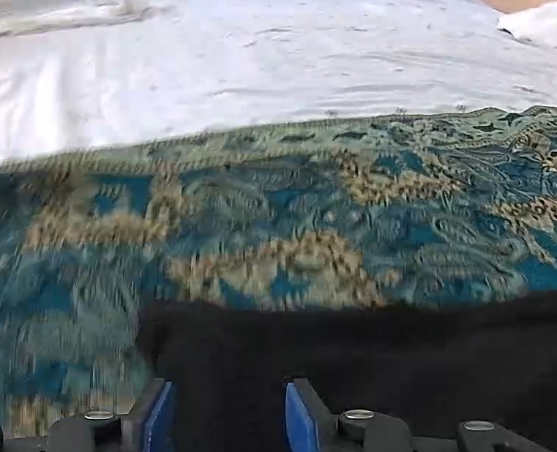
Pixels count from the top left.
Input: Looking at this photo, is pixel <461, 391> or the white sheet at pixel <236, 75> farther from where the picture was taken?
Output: the white sheet at pixel <236, 75>
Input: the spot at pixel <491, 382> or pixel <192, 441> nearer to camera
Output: pixel <192, 441>
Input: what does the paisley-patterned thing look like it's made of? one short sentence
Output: It looks like it's made of woven or printed fabric.
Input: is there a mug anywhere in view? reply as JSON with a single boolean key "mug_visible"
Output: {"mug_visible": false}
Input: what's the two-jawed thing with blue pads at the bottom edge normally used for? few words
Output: gripping and picking up objects
